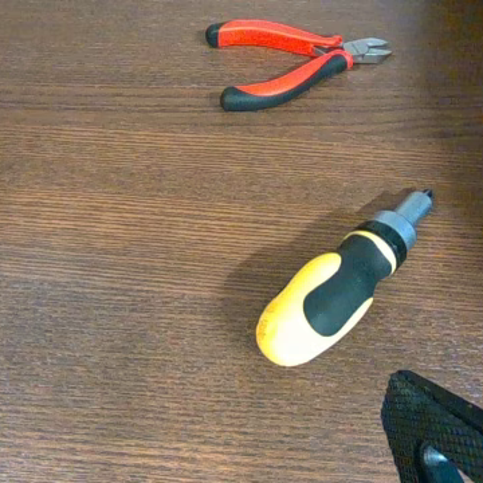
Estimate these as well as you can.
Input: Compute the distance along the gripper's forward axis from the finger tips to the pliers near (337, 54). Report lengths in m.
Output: ~0.204 m
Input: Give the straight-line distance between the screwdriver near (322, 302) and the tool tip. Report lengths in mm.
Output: ~87 mm
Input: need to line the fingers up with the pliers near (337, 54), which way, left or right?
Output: right
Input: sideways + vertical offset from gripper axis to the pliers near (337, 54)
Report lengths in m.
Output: 0.090 m right, 0.060 m up
